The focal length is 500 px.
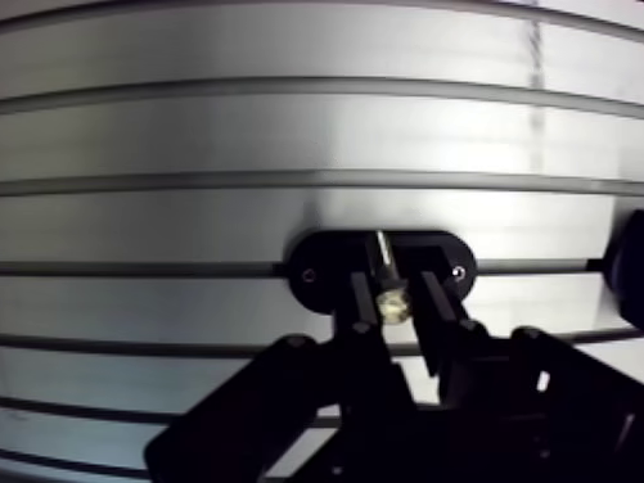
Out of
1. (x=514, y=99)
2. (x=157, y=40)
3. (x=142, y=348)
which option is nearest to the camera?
(x=157, y=40)

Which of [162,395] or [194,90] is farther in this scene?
[162,395]

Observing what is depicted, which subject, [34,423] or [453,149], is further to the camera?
[34,423]

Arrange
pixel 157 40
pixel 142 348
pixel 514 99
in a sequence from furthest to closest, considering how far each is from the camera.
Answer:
1. pixel 142 348
2. pixel 514 99
3. pixel 157 40

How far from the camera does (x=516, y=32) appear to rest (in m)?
0.245

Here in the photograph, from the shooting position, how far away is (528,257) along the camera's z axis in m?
0.276

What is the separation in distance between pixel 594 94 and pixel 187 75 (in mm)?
235

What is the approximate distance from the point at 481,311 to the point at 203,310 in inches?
6.40

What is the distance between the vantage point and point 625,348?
0.297 m

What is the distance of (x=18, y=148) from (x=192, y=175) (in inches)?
4.29

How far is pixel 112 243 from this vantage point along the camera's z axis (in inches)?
10.30

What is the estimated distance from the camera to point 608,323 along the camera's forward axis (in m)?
0.290

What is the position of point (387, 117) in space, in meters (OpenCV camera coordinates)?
(0.035, -0.065, 0.254)

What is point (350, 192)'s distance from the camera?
262 millimetres

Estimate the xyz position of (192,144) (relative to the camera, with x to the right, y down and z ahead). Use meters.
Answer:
(-0.068, -0.051, 0.251)

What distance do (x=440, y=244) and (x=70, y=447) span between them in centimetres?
28.1

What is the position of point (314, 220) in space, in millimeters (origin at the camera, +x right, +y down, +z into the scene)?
(-4, -11, 265)

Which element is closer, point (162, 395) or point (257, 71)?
point (257, 71)

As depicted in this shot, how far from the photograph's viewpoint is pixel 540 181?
0.895 feet

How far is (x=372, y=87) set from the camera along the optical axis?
0.839 ft

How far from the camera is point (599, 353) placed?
0.969 feet

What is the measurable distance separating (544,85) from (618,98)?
0.183 ft

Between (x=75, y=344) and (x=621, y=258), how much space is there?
0.349 m
